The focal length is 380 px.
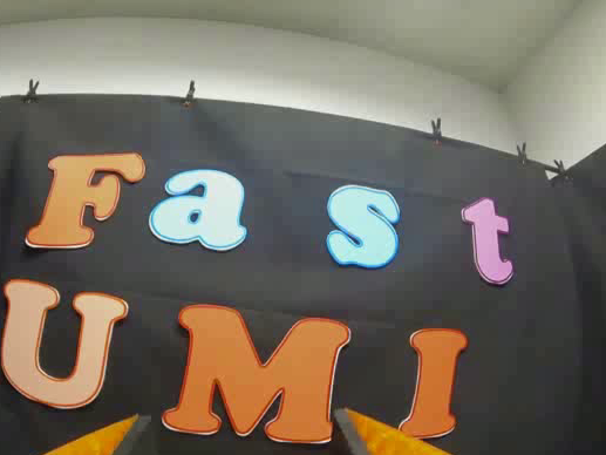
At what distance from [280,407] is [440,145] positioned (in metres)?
0.872

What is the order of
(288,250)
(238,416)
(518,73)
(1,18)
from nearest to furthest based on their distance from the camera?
1. (238,416)
2. (288,250)
3. (1,18)
4. (518,73)

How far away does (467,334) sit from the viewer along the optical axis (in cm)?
76.1

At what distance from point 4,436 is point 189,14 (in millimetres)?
2710

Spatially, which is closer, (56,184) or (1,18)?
(56,184)

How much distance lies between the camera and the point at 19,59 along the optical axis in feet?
5.389

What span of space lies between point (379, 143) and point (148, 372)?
33.72 inches

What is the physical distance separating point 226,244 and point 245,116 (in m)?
0.436

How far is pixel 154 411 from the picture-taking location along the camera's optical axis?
2.011ft

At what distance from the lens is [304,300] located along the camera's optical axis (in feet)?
2.484

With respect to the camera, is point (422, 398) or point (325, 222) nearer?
point (422, 398)

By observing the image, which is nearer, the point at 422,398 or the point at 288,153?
the point at 422,398

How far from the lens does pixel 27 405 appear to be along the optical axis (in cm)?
55.1

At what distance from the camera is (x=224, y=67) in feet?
6.540

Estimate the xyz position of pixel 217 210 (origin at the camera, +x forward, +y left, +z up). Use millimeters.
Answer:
(823, 190, 44)

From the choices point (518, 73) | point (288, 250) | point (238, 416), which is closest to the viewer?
point (238, 416)

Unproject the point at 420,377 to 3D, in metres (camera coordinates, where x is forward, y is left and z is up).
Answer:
(0.713, -0.262, -0.350)

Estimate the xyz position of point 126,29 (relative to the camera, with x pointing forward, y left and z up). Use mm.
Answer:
(1909, 1057, 1483)

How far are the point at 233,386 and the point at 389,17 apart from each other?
8.377 feet

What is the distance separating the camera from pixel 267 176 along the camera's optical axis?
893mm

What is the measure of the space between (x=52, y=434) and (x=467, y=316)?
3.152 ft

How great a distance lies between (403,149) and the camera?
3.275ft

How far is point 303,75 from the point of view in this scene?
2110 millimetres
